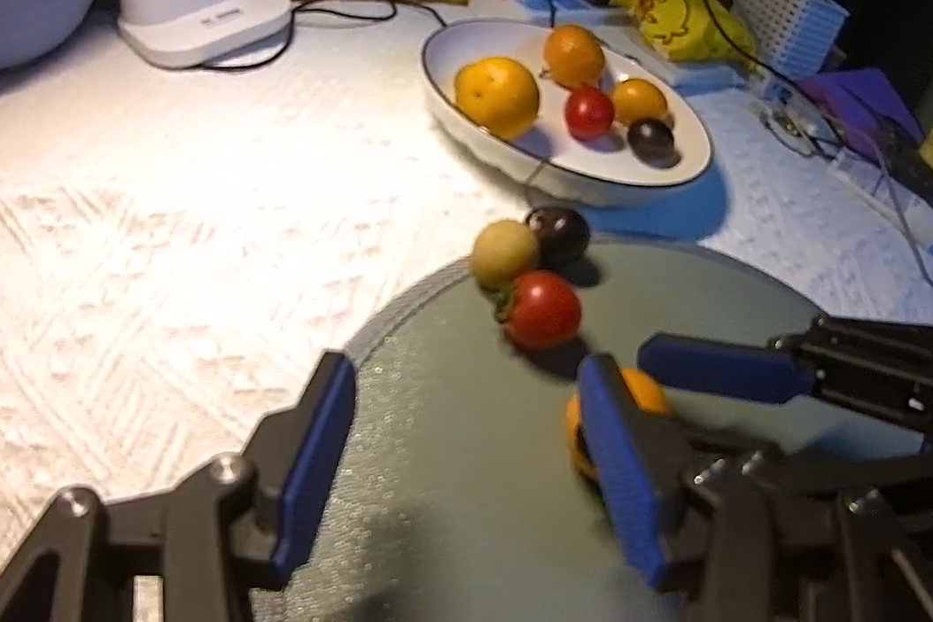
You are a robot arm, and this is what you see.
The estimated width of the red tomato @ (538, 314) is 28 millimeters.
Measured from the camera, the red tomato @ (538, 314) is 177 millimeters away.
